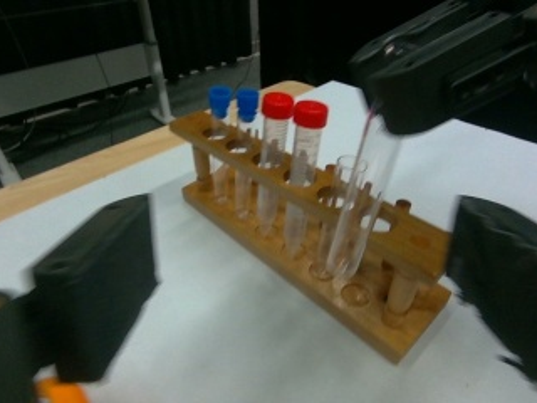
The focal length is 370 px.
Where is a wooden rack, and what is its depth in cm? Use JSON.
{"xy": [388, 303], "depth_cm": 22.5}
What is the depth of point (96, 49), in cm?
182.7
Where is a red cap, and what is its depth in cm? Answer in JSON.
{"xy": [309, 109], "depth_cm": 21.5}
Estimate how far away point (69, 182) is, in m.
0.429
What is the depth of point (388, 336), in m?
0.227
